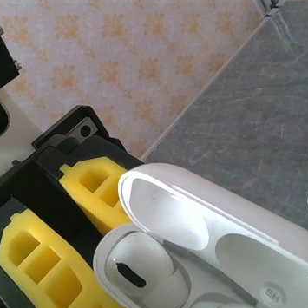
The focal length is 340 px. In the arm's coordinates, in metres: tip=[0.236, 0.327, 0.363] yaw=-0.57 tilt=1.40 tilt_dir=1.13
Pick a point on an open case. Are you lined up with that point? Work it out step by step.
Open case: pixel (236, 257)
Spot straight below the gripper: (136, 256)
Offset right in the picture ≈ 0.027 m
Offset up in the picture ≈ -0.009 m
Picture right, in the arm's axes = (cos(yaw), sin(yaw)) = (cos(-0.57), sin(-0.57)) = (0.842, -0.540)
Picture up, in the arm's axes = (-sin(yaw), cos(yaw)) = (0.540, 0.842)
Move = offset right * picture right + offset up * picture up = 0.027 * (0.842, -0.540) + (-0.009) * (0.540, 0.842) = (0.018, -0.022) m
Target = tip + move = (0.236, 0.327) + (0.018, -0.022) = (0.254, 0.305) m
Length of the move = sqrt(0.018^2 + (-0.022)^2) = 0.028 m
Lined up (within 0.02 m)? 0.028 >= 0.02, so no
